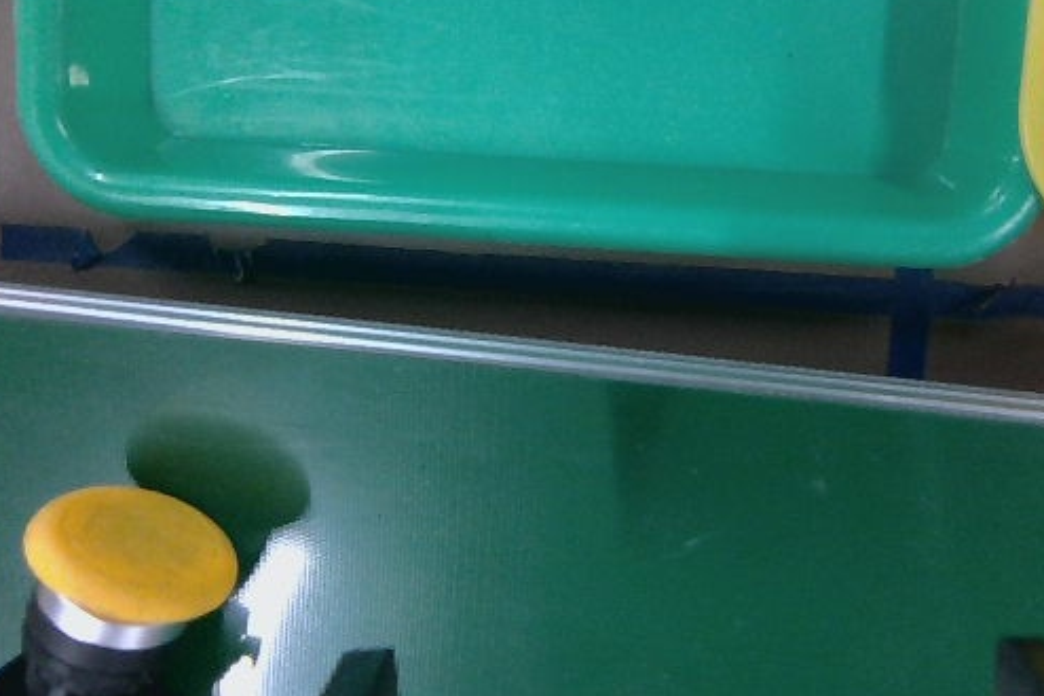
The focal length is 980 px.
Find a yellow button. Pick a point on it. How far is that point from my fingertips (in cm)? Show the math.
Where the fingertips would meet: at (689, 665), depth ~ 16.0 cm
Yellow button: at (136, 555), depth ~ 19.4 cm
Ahead = object depth - fingertip depth = 19.4 - 16.0 = 3.4 cm
Right of the fingertips ~ -10.7 cm
Down from the fingertips ~ -0.9 cm
Straight-line distance = sqrt(ahead**2 + right**2 + down**2) = sqrt(3.4**2 + (-10.7)**2 + (-0.9)**2) = 11.3 cm
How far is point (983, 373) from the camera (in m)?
0.262
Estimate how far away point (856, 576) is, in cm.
19.9
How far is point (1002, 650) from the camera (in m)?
0.142
